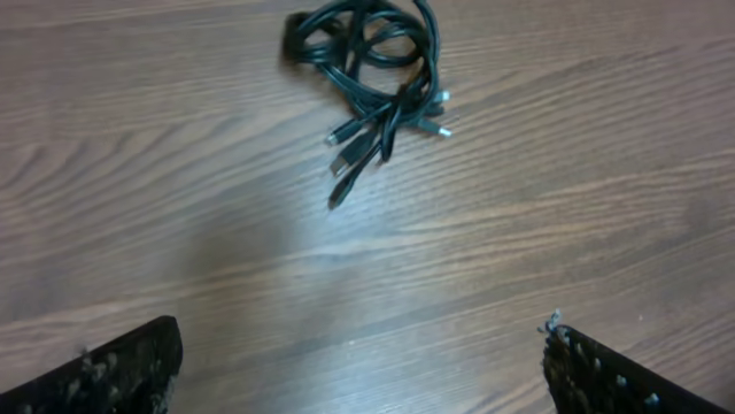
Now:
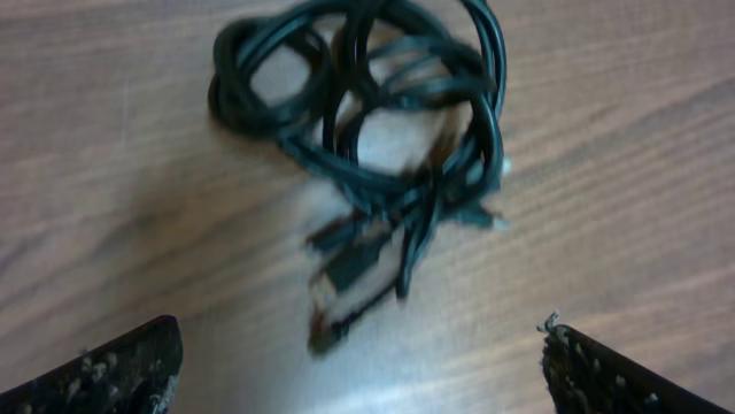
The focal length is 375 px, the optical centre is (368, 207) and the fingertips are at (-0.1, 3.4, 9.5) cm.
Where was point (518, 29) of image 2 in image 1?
[452, 26]
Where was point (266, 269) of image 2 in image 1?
[304, 153]
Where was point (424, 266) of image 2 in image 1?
[400, 159]
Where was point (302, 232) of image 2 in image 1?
[327, 132]
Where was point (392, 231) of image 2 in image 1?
[378, 127]
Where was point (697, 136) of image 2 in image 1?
[574, 92]
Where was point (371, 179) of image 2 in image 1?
[366, 91]
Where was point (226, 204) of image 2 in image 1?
[283, 113]
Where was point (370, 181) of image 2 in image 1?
[365, 94]
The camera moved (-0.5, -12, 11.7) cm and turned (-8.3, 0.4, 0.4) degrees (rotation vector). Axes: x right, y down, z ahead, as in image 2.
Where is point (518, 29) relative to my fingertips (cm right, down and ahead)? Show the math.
Match in image 1: (452, 26)
Lens distortion: small
With the camera's turn undone = (452, 26) rotated by (8.3, -0.4, -0.4) degrees = (455, -47)
Disparity in y = -47 - 29 = -76 px
Pixels from centre = -47 - 207 = -254 px
Depth = (focal length * move down - pixels from centre * move ahead) / disparity = (375 * (-12) - (-254) * 11.7) / (-76) = (-4500 - (-2971.8)) / (-76) = -1528.2 / (-76) = 20.1 cm
Right of the camera = (x - centre x) * depth / focal length = (518 - 368) * 20.1 / 375 = 8.0 cm
Down from the camera = (y - centre y) * depth / focal length = (29 - 207) * 20.1 / 375 = -9.5 cm
From the fingertips = (right, down, depth) - fingertips = (8.0, -9.5, 20.1) - (-0.1, 3.4, 9.5) = (8.1, -12.9, 10.6) cm
Is that point where the fingertips would close? no
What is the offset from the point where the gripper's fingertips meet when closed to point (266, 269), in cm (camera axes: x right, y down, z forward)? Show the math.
Match in image 1: (304, 153)
Lens distortion: small
With the camera's turn undone = (304, 153) rotated by (8.3, -0.4, -0.4) degrees = (299, 96)
Disparity in y = 96 - 269 = -173 px
Pixels from centre = 96 - 207 = -111 px
Depth = (focal length * move down - pixels from centre * move ahead) / disparity = (375 * (-12) - (-111) * 11.7) / (-173) = (-4500 - (-1298.7)) / (-173) = -3201.3 / (-173) = 18.5 cm
Right of the camera = (x - centre x) * depth / focal length = (266 - 368) * 18.5 / 375 = -5.0 cm
Down from the camera = (y - centre y) * depth / focal length = (269 - 207) * 18.5 / 375 = 3.1 cm
From the fingertips = (right, down, depth) - fingertips = (-5.0, 3.1, 18.5) - (-0.1, 3.4, 9.5) = (-4.9, -0.3, 9.0) cm
Is that point where the fingertips would close? no
